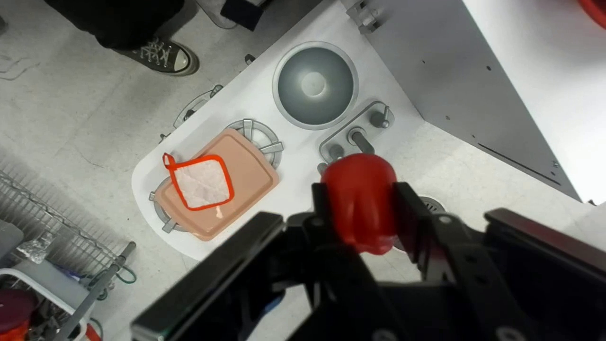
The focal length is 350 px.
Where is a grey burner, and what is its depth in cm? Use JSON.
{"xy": [257, 133], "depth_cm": 67.9}
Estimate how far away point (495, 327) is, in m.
0.073
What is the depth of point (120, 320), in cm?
139.5
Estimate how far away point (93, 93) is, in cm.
109.7
